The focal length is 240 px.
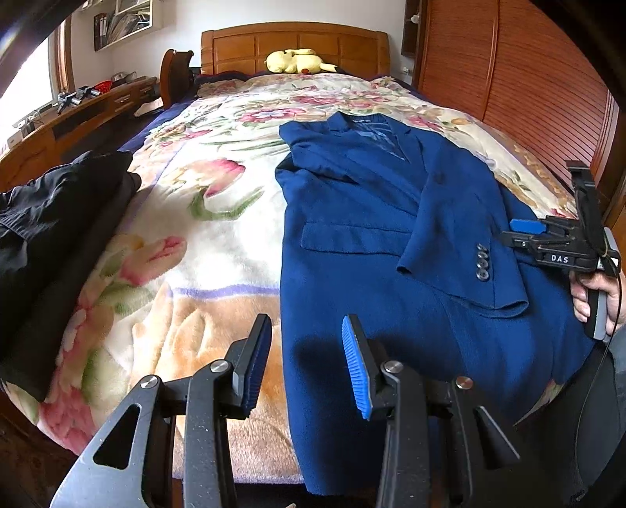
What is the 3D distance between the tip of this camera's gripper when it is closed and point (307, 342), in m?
0.016

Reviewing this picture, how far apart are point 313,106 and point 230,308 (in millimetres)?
767

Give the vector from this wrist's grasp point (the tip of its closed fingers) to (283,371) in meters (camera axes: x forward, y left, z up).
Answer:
(0.001, 0.014, -0.029)

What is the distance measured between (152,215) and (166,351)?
0.216m

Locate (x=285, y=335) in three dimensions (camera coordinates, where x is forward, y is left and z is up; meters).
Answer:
(0.145, 0.014, -0.045)

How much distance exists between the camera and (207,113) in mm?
661

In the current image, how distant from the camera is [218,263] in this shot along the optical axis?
0.210 metres

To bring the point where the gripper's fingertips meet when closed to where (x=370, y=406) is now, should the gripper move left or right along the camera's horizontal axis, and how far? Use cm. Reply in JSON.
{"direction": "right", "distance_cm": 2.0}

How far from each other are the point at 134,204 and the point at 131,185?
0.036 metres

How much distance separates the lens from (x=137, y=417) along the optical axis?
0.050 metres

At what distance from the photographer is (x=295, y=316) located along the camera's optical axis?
15.3 centimetres

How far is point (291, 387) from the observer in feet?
0.395

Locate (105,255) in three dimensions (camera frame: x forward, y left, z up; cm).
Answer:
(21.5, 24.4, 0.9)

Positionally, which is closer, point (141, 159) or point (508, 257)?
point (508, 257)

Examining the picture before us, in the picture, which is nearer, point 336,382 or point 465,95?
point 336,382

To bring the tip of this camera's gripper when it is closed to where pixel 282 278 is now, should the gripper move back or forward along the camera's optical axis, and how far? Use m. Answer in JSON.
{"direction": "forward", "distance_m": 0.053}

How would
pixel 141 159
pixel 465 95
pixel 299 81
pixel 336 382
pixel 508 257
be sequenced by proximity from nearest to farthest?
pixel 336 382
pixel 508 257
pixel 141 159
pixel 465 95
pixel 299 81

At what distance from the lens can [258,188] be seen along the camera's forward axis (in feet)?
1.000

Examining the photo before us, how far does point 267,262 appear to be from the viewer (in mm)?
215

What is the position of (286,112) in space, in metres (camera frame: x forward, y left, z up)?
(0.611, 0.061, 0.444)

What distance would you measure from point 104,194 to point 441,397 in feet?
1.224

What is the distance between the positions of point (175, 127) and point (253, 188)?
0.533 meters

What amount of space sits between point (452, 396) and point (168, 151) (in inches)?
23.48

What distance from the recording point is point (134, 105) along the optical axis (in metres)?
0.961

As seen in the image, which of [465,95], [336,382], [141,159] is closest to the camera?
[336,382]

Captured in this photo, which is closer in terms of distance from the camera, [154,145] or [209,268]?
[209,268]

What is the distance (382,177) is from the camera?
30.9cm
